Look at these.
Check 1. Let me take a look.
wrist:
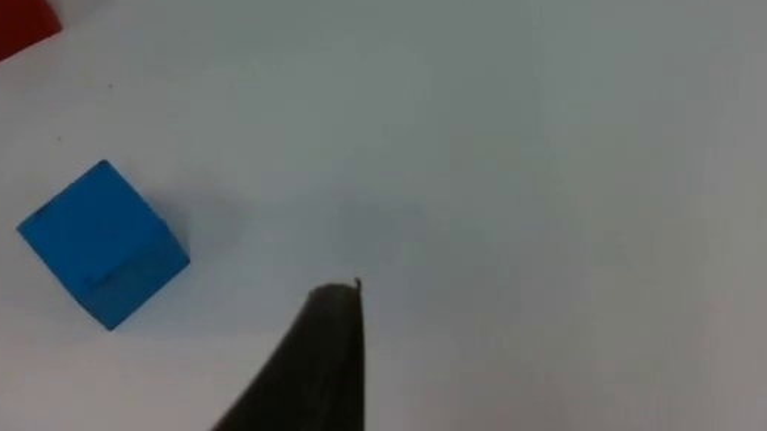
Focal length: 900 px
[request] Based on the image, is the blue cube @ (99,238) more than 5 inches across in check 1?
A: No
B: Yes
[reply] A
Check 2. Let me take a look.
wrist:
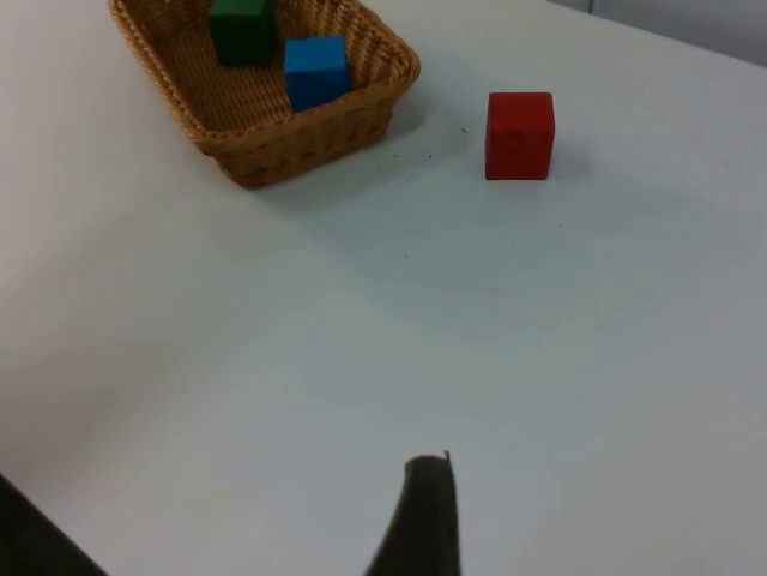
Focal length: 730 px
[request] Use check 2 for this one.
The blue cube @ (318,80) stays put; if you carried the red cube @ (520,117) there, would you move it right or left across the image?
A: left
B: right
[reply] A
